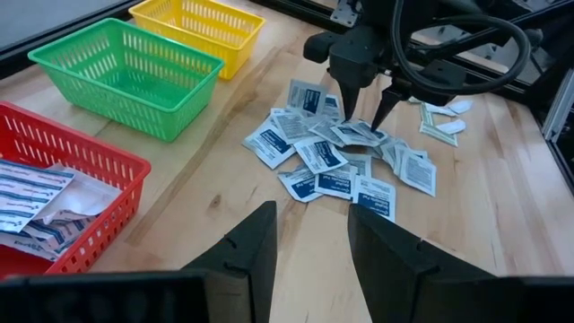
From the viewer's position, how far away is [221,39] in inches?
18.19

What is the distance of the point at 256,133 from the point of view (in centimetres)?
34.6

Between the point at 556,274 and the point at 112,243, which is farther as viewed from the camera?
the point at 556,274

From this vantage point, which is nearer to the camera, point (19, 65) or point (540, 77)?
point (19, 65)

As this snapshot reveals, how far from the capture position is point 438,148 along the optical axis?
16.48 inches

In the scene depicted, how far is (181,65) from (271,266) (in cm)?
32.7

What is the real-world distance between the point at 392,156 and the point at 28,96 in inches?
16.66

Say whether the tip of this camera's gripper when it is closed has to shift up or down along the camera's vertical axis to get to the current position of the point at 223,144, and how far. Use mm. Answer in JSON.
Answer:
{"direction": "up", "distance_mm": 42}

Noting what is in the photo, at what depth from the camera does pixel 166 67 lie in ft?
1.172

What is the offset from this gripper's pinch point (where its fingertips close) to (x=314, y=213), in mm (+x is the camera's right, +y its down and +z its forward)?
(15, 32, 186)

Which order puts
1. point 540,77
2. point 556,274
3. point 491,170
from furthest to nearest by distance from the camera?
point 540,77 → point 491,170 → point 556,274

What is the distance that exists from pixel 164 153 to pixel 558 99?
2.178 feet

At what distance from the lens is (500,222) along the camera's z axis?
0.347 meters

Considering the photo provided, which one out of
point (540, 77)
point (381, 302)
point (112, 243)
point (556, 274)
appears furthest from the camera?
point (540, 77)

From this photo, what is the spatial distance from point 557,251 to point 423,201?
0.167 meters

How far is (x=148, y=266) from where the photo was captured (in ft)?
0.743

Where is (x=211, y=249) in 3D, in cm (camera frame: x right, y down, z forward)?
(-1.9, 2.1, 6.9)

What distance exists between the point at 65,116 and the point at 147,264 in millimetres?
195

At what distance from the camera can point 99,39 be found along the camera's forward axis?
33.3 cm

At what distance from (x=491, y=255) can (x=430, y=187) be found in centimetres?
9.5

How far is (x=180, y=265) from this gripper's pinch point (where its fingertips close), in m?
0.169

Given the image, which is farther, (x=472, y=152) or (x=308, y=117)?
(x=472, y=152)

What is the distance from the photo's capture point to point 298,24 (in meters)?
0.595

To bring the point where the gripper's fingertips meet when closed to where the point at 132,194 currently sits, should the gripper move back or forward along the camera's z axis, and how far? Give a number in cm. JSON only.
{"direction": "forward", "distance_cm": 11.1}

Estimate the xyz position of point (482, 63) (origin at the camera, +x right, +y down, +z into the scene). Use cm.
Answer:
(43.9, -22.9, 65.5)

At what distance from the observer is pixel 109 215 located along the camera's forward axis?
0.201m

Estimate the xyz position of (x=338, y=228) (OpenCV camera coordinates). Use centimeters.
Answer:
(4.9, 6.4, 29.0)
